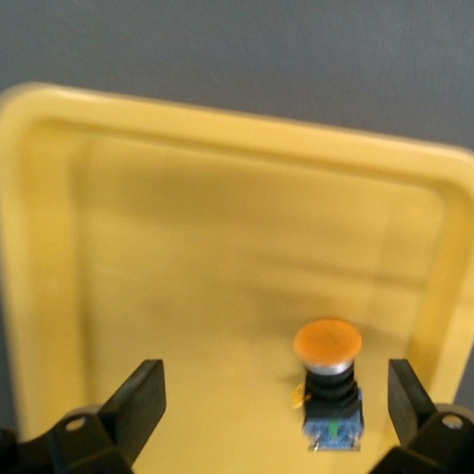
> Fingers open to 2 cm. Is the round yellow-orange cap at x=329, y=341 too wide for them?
yes
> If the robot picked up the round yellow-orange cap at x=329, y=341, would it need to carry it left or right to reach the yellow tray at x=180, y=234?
left
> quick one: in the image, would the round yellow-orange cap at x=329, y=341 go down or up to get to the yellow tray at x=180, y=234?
up
